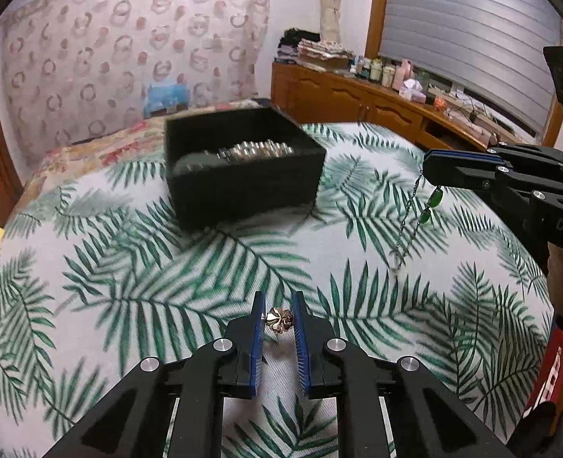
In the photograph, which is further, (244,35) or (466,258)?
(244,35)

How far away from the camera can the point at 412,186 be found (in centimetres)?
27.8

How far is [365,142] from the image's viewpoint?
1.164 ft

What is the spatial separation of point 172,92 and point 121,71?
1.637ft

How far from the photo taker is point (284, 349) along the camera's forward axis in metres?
0.130

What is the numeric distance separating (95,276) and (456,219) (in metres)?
0.385

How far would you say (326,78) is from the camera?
1.448 m

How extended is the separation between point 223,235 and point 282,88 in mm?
2136

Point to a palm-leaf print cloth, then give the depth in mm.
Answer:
(124, 286), 145 mm

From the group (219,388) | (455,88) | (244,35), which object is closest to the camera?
(219,388)

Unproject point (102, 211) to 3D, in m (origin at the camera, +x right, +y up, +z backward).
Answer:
(-0.185, 0.020, -0.196)

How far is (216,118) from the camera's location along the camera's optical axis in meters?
0.246

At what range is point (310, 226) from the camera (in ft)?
0.677

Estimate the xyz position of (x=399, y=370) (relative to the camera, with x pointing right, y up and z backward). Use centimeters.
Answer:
(3.9, -4.6, -6.1)

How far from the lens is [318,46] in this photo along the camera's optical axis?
1.368 metres

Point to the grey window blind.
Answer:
(474,37)

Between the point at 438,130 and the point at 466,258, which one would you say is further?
the point at 438,130

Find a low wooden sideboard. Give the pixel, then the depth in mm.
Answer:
[362, 103], 1291 mm

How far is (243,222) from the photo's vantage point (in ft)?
0.661

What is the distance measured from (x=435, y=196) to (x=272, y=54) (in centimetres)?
233.2
